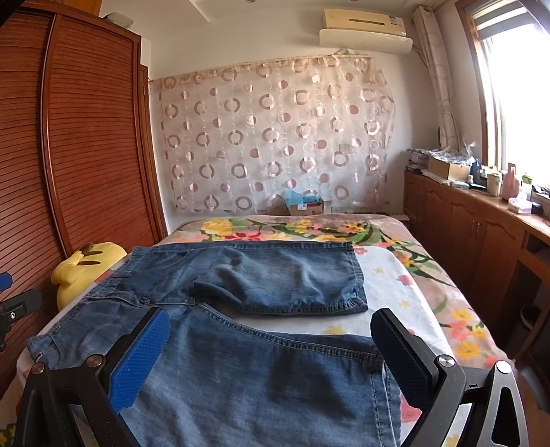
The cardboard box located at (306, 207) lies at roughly 82.0 in from the camera.
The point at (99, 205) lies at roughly 39.1 in from the camera.
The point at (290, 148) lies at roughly 85.8 in from the camera.
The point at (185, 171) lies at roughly 90.7 in from the camera.
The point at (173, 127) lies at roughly 85.4 in from the camera.
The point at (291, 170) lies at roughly 88.1 in from the camera.
